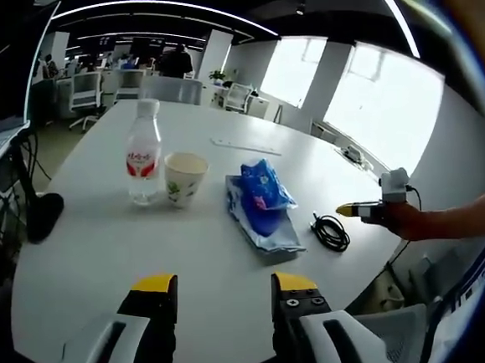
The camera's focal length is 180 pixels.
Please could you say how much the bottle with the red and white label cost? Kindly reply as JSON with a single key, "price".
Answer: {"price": "cannot tell from the photo"}
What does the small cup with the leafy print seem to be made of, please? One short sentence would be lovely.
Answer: The cup seems to be made of paper.
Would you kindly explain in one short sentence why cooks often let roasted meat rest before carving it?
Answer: Resting lets the juices settle back into the meat, so less is lost when it is carved.
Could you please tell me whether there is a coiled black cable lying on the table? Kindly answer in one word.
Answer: Yes
The paper cup at pixel (184, 177) or the thin flat strip at pixel (245, 145): which one is farther away from the camera?
Answer: thin flat strip
Determine the length of the paper cup at pixel (184, 177). [mm]
Answer: 97
